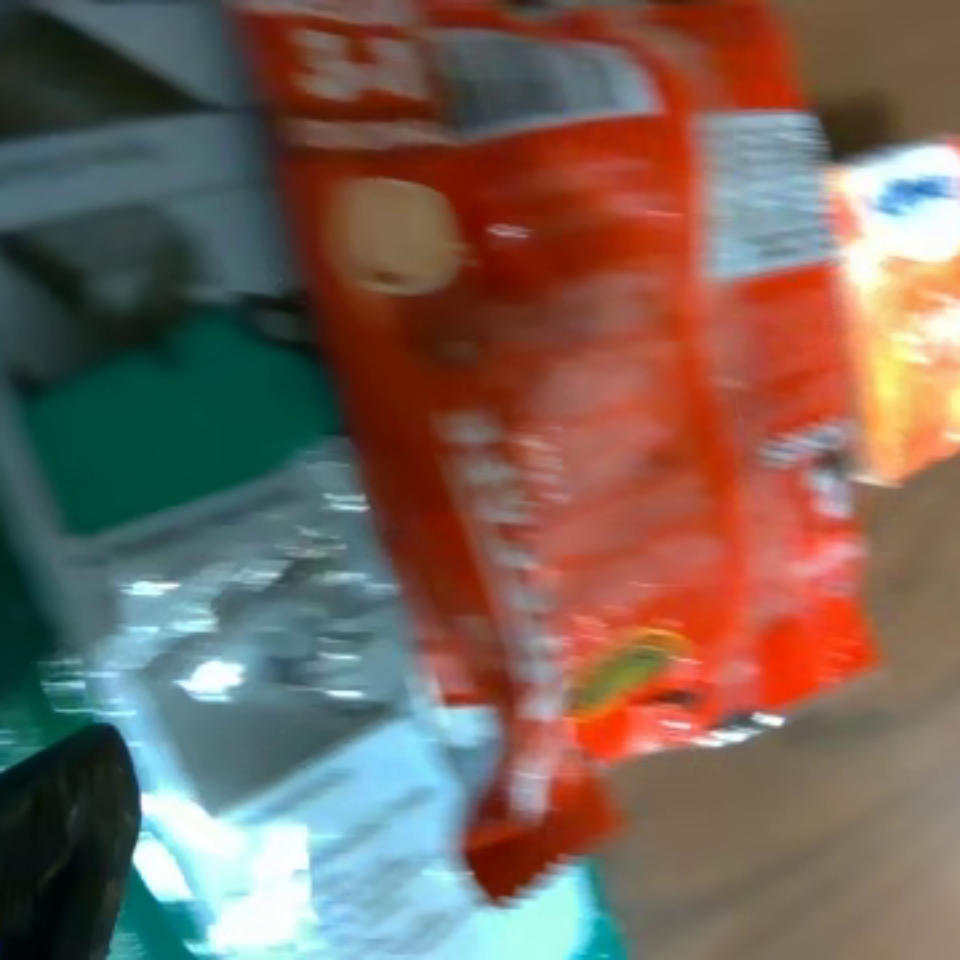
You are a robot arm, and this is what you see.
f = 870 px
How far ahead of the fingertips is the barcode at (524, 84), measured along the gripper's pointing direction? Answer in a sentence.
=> In the gripper's forward direction, the gap from the tips to the barcode at (524, 84) measures 8 cm.
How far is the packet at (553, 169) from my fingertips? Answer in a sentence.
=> The packet at (553, 169) sits 10 cm from the gripper's fingertips.
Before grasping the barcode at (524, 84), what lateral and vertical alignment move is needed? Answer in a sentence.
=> Lining up the fingers on the barcode at (524, 84) means moving them 1 cm left and 7 cm up.
